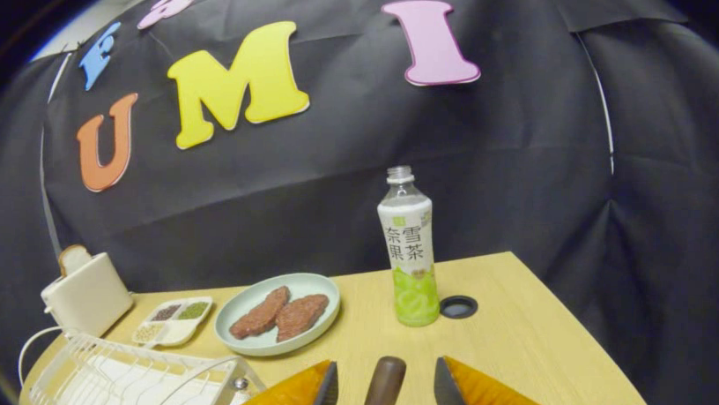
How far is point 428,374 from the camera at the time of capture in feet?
0.755

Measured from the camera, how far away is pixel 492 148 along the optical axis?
58.5 centimetres

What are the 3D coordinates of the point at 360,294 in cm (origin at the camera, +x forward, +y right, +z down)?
(43.3, 0.1, 16.7)

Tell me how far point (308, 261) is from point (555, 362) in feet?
1.806

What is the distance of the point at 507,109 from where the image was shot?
564 millimetres

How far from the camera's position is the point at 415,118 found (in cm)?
58.1

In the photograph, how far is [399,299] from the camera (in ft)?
1.062

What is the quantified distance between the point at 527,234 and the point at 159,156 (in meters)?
0.963

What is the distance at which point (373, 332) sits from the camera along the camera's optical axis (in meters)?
0.324

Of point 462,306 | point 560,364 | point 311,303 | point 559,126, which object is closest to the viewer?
point 560,364

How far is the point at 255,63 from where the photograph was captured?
0.560 meters

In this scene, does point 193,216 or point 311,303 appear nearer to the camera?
point 311,303

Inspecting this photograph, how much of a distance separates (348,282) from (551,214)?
0.530 metres

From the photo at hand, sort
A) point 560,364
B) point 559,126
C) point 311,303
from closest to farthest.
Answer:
point 560,364
point 311,303
point 559,126

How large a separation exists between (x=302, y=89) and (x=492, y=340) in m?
0.629

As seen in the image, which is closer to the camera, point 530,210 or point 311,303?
point 311,303

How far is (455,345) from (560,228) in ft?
1.776

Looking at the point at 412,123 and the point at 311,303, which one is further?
the point at 412,123

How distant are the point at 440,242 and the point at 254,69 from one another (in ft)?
2.112

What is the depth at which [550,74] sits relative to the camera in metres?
0.515

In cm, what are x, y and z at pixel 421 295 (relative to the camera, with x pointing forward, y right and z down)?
(31.4, 7.3, 12.4)

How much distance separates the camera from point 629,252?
445 millimetres

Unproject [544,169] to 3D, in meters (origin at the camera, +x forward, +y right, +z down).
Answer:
(0.578, 0.435, -0.112)
